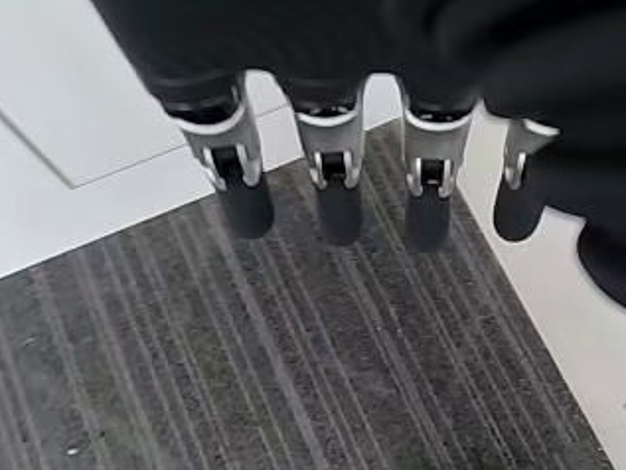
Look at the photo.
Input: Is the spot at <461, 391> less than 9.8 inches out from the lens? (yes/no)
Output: no
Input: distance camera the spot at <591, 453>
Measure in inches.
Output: about 22 inches
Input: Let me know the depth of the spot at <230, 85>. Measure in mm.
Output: about 139 millimetres
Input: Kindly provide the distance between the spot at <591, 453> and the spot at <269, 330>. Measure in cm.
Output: about 36 centimetres
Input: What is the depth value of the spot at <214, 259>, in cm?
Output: about 72 centimetres
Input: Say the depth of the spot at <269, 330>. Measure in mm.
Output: about 678 millimetres
